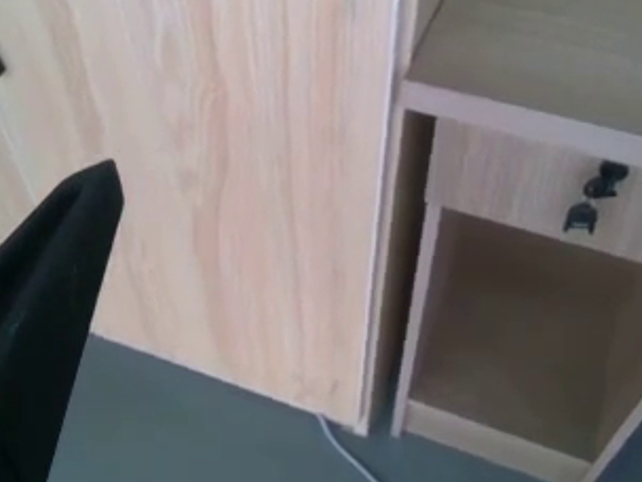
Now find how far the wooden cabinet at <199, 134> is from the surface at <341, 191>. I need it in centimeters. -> ~14.5 centimeters
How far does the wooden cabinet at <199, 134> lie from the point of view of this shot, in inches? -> ~25.8 inches
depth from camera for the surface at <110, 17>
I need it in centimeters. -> ~58.7 centimeters
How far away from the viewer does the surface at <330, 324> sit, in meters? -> ~0.818 meters
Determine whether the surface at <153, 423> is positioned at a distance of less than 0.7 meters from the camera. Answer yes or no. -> no
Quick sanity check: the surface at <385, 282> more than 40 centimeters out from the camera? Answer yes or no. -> yes
